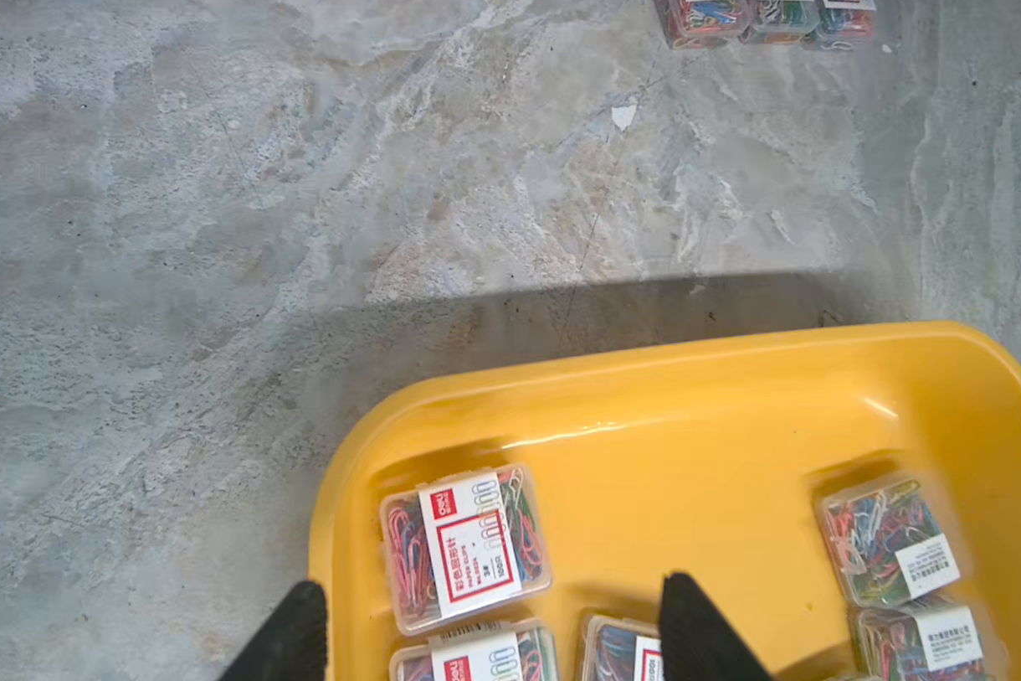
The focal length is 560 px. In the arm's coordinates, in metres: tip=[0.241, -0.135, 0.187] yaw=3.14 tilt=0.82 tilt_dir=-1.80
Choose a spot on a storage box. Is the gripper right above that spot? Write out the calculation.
Storage box: at (699, 460)
Spot straight below the gripper: (405, 527)
Offset right in the image: about 0.155 m
Offset up in the image: about 0.026 m
Image right, in the arm's axes = (cos(yaw), sin(yaw)) = (cos(3.14), sin(3.14)) = (-1.000, 0.002)
Image up, in the arm's axes = (-sin(yaw), cos(yaw)) = (-0.002, -1.000)
Move = offset right * image right + offset up * image up = 0.155 * (-1.000, 0.002) + 0.026 * (-0.002, -1.000) = (-0.155, -0.026) m
New position = tip + move = (0.241, -0.135) + (-0.155, -0.026) = (0.086, -0.161) m
Length of the move = sqrt((-0.155)^2 + (-0.026)^2) = 0.157 m
Lined up (within 0.02 m)? 0.157 >= 0.02, so no
